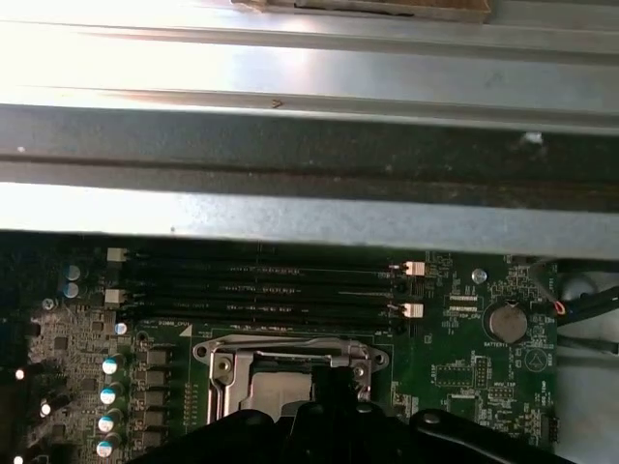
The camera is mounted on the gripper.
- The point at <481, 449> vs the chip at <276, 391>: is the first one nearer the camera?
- Yes.
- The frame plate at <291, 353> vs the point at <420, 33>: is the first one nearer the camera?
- Yes.
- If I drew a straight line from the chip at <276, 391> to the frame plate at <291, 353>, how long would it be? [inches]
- 0.8 in.
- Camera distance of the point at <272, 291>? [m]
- 0.203 m.
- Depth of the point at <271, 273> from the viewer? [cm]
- 20.3 cm.
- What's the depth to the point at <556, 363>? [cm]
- 22.0 cm.
